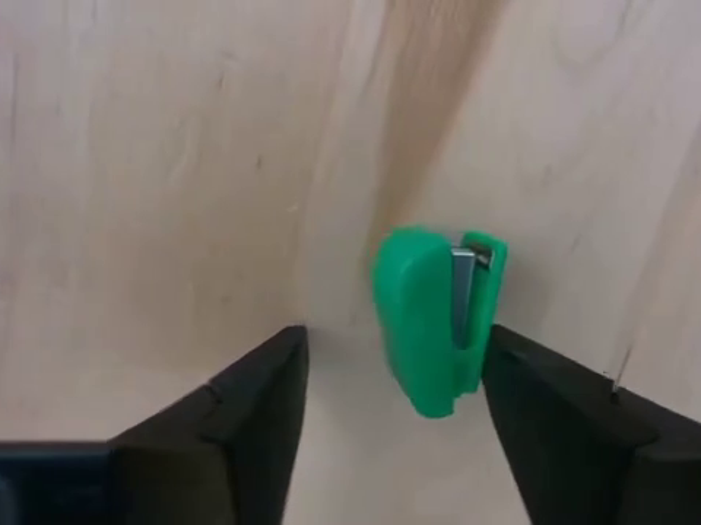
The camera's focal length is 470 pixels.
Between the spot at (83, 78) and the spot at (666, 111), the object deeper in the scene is the spot at (666, 111).
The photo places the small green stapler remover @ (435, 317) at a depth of 9cm.
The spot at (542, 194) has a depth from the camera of 10cm.
